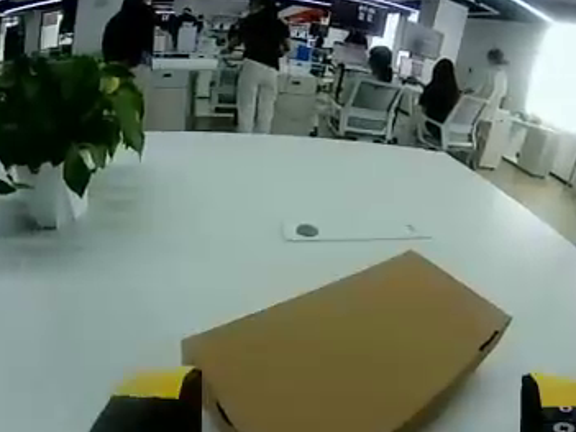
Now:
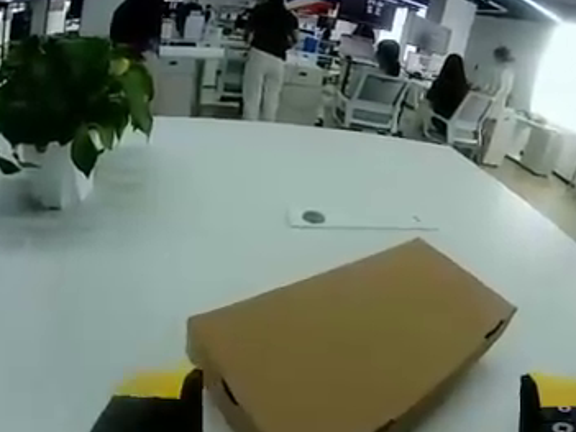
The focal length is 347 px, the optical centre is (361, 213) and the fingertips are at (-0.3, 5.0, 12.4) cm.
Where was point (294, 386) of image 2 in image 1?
[287, 405]
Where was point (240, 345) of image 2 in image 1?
[234, 365]
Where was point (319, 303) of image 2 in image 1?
[311, 320]
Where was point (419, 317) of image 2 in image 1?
[412, 331]
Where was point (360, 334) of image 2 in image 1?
[352, 350]
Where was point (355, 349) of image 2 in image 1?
[347, 365]
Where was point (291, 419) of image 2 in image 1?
out of view
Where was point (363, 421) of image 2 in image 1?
out of view
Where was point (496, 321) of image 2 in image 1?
[491, 331]
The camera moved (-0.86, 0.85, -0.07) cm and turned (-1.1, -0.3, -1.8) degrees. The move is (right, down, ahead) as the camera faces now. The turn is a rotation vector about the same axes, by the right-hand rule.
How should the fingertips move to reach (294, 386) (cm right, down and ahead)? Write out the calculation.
Match in image 1: (287, 405)
Lens distortion: too large to triangulate
Estimated depth ≈ 21.9 cm
Right of the camera ≈ -4.7 cm
Down from the camera ≈ 12.2 cm
Offset = (right, down, depth) - fingertips = (-4.7, 12.2, 21.9) - (-0.3, 5.0, 12.4) = (-4.4, 7.2, 9.5) cm
If I closed now, would that point be between the fingertips? no
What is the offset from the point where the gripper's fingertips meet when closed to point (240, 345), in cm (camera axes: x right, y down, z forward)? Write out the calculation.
Match in image 1: (234, 365)
Lens distortion: too large to triangulate
Estimated depth ≈ 23.7 cm
Right of the camera ≈ -9.1 cm
Down from the camera ≈ 10.0 cm
Offset = (right, down, depth) - fingertips = (-9.1, 10.0, 23.7) - (-0.3, 5.0, 12.4) = (-8.8, 5.0, 11.3) cm
If I closed now, would that point be between the fingertips? no
